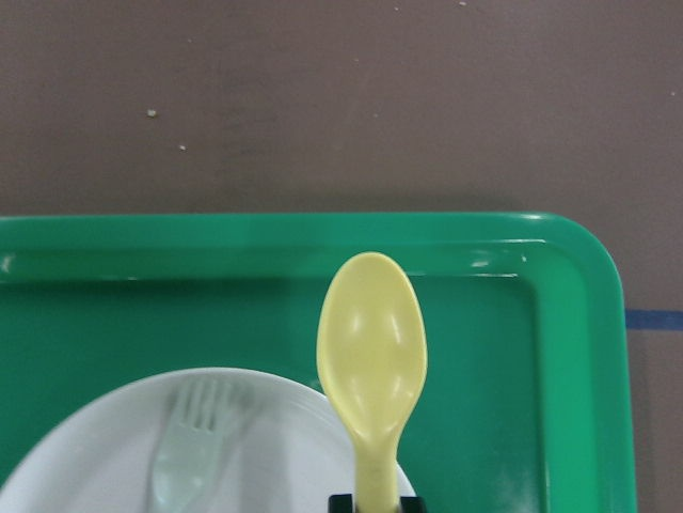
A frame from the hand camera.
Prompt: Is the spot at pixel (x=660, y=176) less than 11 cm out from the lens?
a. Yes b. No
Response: b.

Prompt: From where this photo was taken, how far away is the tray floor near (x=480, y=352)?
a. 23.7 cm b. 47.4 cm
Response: a.

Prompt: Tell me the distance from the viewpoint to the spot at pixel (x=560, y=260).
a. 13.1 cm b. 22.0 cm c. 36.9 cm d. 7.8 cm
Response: b.

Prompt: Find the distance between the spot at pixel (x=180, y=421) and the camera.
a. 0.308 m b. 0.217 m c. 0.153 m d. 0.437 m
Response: b.

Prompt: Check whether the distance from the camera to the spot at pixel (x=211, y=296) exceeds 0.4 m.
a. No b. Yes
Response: a.

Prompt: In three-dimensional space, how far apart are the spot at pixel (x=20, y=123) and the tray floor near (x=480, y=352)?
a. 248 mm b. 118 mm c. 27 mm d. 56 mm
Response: a.

